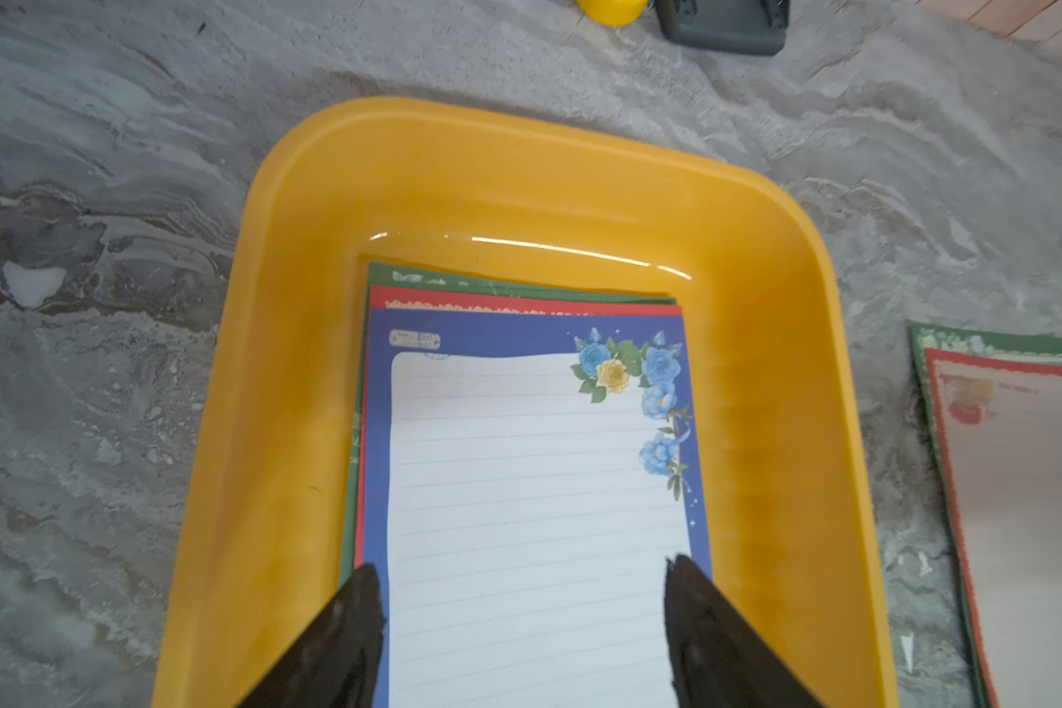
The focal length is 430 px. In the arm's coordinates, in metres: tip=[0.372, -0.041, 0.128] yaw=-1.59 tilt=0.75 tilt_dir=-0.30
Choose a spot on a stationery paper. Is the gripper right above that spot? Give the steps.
Stationery paper: at (532, 471)
Spot straight below the gripper: (466, 509)
Error right in the picture ≈ 0.031 m
Error up in the picture ≈ 0.015 m
Picture right, in the arm's axes = (cos(yaw), sin(yaw)) = (cos(-1.59), sin(-1.59)) = (-0.019, -1.000)
Picture up, in the arm's axes = (-sin(yaw), cos(yaw)) = (1.000, -0.019)
Move = error right × picture right + error up × picture up = 0.031 × (-0.019, -1.000) + 0.015 × (1.000, -0.019) = (0.014, -0.031) m
New position = tip + move = (0.372, -0.041) + (0.014, -0.031) = (0.386, -0.072) m
Length of the move = √(0.014² + (-0.031)²) = 0.034 m
Lined up (within 0.02 m)? 0.034 ≥ 0.02, so no
